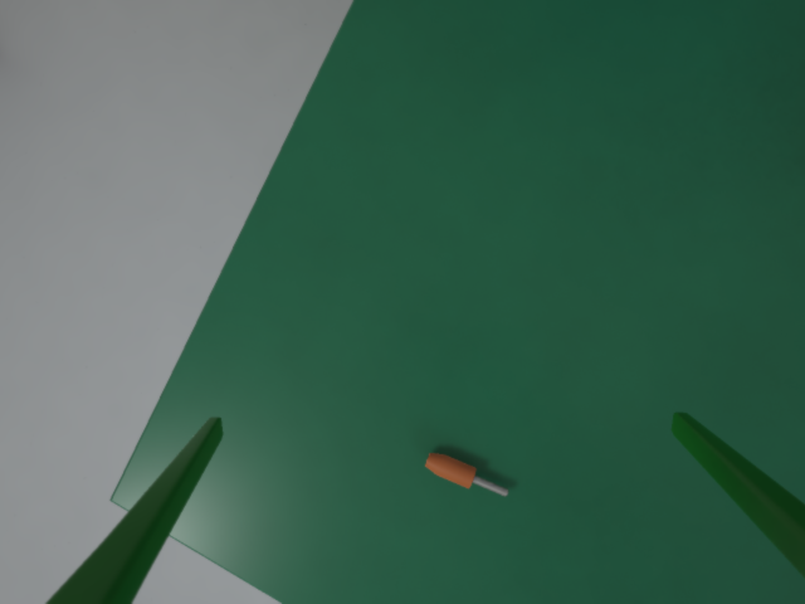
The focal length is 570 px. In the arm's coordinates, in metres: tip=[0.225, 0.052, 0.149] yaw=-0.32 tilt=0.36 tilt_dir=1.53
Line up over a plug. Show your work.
Plug: pixel (460, 473)
Spot straight below the gripper: (450, 368)
Offset right in the image ≈ 0.003 m
Offset up in the image ≈ -0.050 m
Image right, in the arm's axes = (cos(yaw), sin(yaw)) = (cos(-0.32), sin(-0.32)) = (0.949, -0.315)
Image up, in the arm's axes = (-sin(yaw), cos(yaw)) = (0.315, 0.949)
Move = offset right × image right + offset up × image up = 0.003 × (0.949, -0.315) + (-0.050) × (0.315, 0.949) = (-0.013, -0.048) m
New position = tip + move = (0.225, 0.052) + (-0.013, -0.048) = (0.212, 0.004) m
Length of the move = √((-0.013)² + (-0.048)²) = 0.050 m
Lined up already (within 0.02 m)? 0.050 ≥ 0.02, so no
